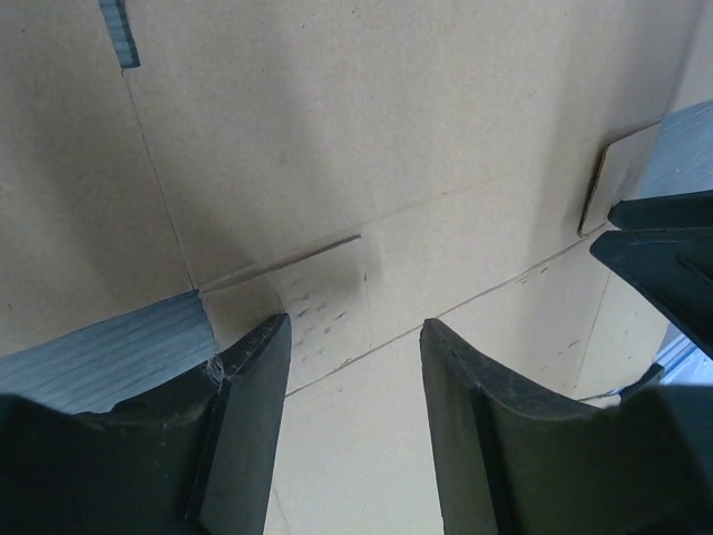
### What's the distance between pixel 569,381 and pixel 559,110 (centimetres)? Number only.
23.6

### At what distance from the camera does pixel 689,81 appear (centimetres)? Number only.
23.7

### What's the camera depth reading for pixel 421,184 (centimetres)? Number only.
15.9

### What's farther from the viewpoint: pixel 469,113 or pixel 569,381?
pixel 569,381

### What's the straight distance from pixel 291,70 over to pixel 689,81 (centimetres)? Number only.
23.9

